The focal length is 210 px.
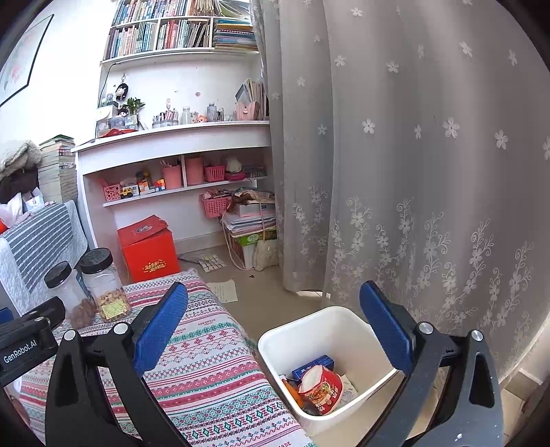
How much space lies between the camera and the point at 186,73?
3.217 feet

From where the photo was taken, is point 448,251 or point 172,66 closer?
point 448,251

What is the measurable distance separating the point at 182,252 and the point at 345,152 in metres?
1.18

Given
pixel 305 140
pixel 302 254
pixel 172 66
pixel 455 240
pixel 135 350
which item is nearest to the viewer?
pixel 135 350

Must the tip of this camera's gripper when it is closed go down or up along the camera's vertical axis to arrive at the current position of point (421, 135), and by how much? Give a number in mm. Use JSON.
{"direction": "up", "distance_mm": 234}

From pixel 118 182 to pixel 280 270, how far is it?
101.4 cm

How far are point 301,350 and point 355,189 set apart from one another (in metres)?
0.43

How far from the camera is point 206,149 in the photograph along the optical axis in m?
0.82

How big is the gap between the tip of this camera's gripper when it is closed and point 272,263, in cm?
98.6

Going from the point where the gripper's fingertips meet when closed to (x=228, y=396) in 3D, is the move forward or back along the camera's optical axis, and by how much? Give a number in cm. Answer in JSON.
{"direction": "forward", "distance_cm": 12.2}

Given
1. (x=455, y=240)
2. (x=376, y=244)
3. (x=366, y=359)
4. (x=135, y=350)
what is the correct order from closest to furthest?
(x=135, y=350), (x=455, y=240), (x=366, y=359), (x=376, y=244)

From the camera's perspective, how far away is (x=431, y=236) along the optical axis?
338mm

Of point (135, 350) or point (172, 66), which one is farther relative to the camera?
point (172, 66)

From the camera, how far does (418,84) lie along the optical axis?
307 mm

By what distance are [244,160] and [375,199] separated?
33.81 inches

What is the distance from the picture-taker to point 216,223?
1.37 meters

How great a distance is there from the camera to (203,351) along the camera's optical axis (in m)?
0.34

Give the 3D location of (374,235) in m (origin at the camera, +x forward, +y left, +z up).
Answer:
(0.537, -0.273, -0.029)

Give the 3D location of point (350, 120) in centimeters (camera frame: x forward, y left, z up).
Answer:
(47.0, -19.1, 26.6)

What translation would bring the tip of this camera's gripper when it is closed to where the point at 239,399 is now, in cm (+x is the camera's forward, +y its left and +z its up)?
(11.6, 5.8, -24.0)

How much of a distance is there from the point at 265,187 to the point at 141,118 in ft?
2.90

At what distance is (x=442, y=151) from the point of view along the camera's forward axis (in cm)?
28.2

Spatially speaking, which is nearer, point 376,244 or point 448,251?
point 448,251

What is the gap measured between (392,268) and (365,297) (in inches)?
20.89

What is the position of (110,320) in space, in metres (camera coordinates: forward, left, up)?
(0.362, 0.406, -0.236)

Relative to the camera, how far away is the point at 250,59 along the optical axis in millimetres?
1078

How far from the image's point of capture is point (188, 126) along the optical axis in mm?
701
